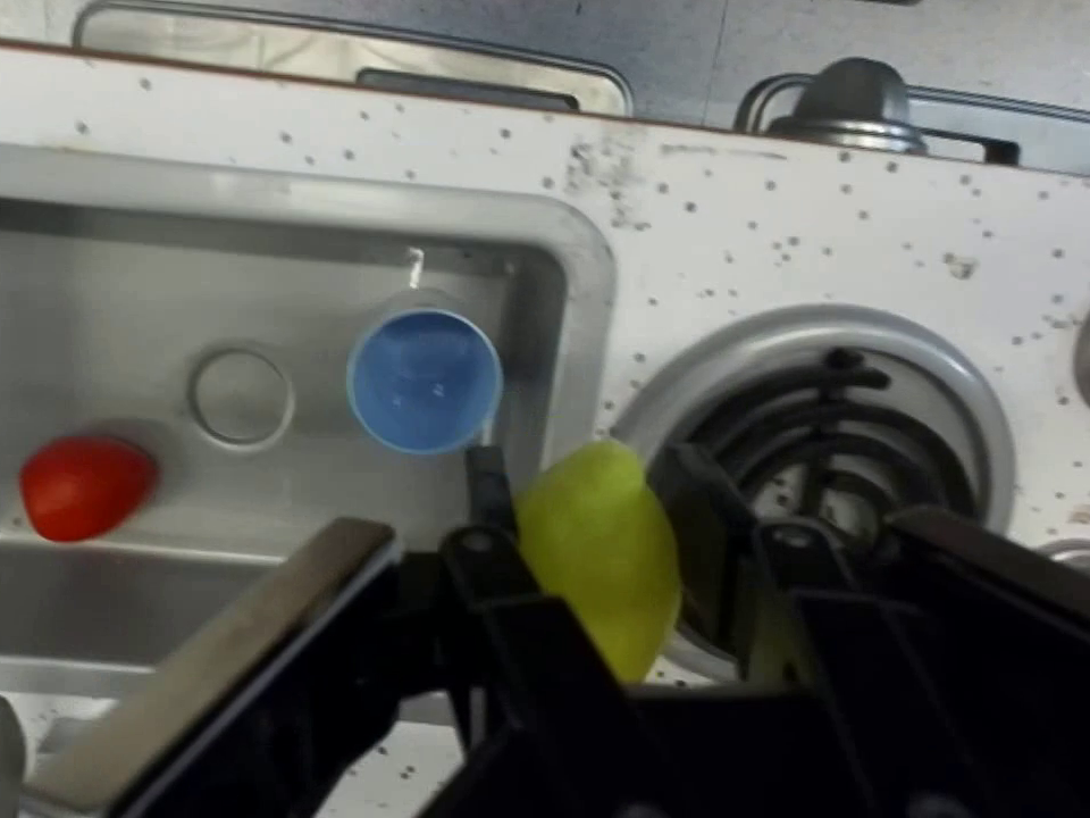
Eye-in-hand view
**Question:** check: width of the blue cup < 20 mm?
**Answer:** No

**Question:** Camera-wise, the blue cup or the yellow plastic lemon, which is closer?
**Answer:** yellow plastic lemon

